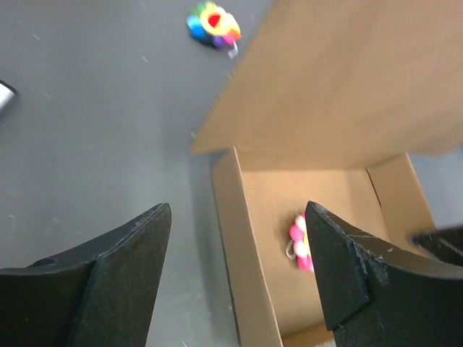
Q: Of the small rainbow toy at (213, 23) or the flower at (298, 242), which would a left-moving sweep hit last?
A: The small rainbow toy
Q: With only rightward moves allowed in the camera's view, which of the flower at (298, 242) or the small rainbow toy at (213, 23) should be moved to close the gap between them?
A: The small rainbow toy
